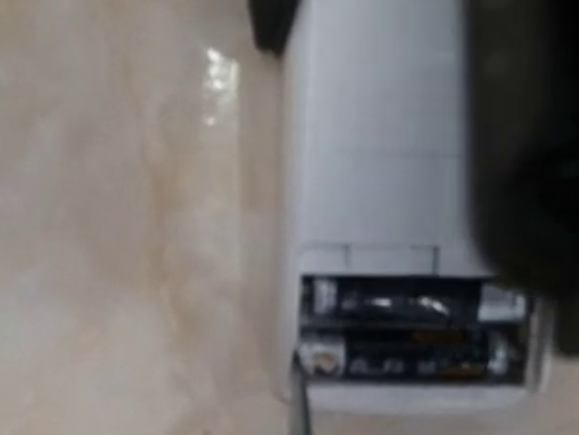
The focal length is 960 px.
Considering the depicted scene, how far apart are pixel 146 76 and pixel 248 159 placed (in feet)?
0.082

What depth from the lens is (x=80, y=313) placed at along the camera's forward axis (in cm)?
17.6

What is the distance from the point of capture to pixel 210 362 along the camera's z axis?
185mm

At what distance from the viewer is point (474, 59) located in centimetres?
6.8

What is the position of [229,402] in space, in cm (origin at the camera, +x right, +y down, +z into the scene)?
(-1.2, 3.6, 18.7)

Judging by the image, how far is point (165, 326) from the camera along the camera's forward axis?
182mm

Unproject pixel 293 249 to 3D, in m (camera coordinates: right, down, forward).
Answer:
(0.001, 0.006, 0.176)

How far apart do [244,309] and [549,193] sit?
128 millimetres

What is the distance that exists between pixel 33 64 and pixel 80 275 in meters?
0.040

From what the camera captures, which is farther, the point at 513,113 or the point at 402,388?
the point at 402,388

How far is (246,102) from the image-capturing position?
18.4 centimetres

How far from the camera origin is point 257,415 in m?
0.189

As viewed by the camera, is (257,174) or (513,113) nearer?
(513,113)

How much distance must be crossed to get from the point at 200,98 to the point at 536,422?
0.105 m

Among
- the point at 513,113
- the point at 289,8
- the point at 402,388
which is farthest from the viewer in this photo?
the point at 402,388

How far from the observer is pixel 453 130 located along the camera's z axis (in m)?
0.174

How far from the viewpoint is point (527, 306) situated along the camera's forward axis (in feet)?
0.601

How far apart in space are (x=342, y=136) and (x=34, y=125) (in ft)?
0.182

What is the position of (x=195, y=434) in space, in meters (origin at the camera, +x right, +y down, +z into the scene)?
(-0.019, 0.042, 0.185)

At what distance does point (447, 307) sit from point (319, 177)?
0.037 meters

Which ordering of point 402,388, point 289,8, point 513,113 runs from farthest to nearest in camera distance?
point 402,388 → point 289,8 → point 513,113

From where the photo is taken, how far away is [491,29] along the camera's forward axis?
65 millimetres

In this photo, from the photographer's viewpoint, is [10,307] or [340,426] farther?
[340,426]
